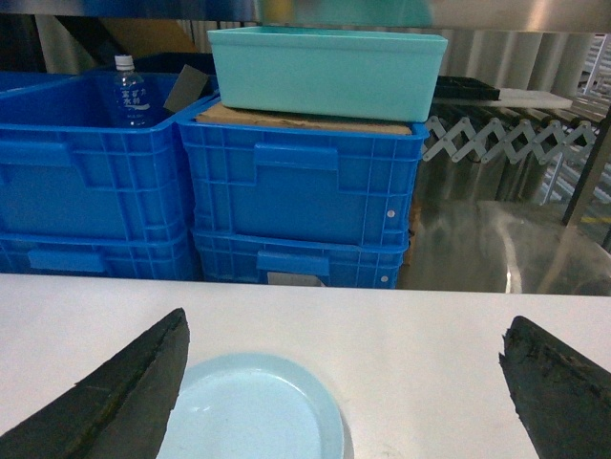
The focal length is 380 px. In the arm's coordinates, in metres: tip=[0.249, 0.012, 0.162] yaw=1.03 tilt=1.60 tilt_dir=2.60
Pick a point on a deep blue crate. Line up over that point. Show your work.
Deep blue crate: at (268, 182)
Where the gripper would land: below the image
Error right in the image ≈ -0.068 m
Error up in the image ≈ 0.398 m
Image right, in the arm's axes = (cos(yaw), sin(yaw)) = (cos(1.03), sin(1.03)) = (0.515, 0.857)
Image up, in the arm's axes = (-sin(yaw), cos(yaw)) = (-0.857, 0.515)
Move = error right · image right + error up · image up = -0.068 · (0.515, 0.857) + 0.398 · (-0.857, 0.515) = (-0.376, 0.147) m
New position = tip + move = (0.249, 0.012) + (-0.376, 0.147) = (-0.127, 0.159) m
Distance to move = √((-0.376)² + 0.147²) = 0.404 m
Lined up before moving (within 0.02 m)? 0.404 ≥ 0.02, so no
